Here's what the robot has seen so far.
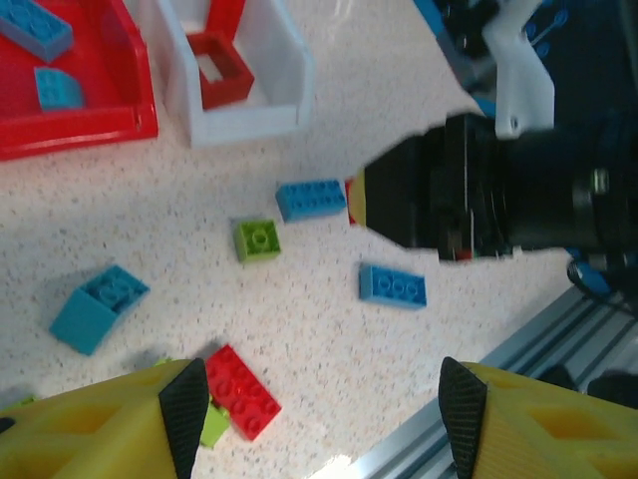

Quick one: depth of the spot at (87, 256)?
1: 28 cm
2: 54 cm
1
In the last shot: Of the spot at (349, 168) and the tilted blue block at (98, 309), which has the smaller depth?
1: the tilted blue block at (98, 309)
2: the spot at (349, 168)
1
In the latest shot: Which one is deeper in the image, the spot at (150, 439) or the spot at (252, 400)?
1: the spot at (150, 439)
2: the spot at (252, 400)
2
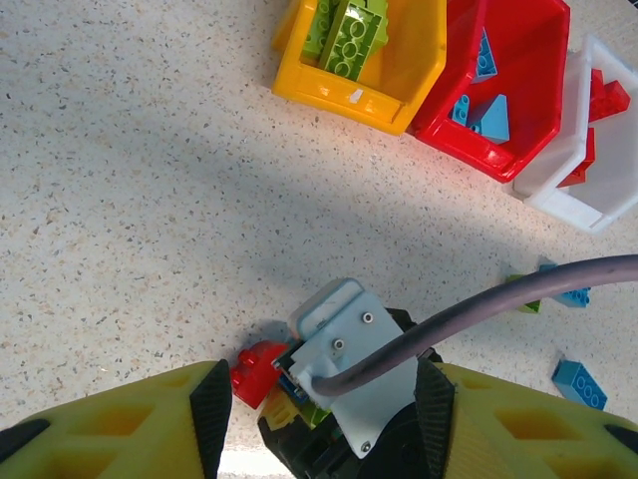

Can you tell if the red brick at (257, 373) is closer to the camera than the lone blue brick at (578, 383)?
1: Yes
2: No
1
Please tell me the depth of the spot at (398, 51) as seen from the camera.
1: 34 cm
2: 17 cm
1
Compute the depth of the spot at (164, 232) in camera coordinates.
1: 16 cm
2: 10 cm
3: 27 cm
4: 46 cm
3
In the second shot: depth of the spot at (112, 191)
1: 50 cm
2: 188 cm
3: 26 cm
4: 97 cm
3
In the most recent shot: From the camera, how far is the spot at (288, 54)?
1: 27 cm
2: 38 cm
1
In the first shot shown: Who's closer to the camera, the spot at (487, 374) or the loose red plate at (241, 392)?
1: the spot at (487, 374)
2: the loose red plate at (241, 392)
1
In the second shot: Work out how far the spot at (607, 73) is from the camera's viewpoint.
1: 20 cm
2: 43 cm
2
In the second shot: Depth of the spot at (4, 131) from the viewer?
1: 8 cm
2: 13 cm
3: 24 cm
3
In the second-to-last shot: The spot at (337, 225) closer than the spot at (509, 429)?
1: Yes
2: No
2
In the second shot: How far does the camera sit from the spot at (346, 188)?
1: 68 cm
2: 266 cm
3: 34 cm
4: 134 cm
3
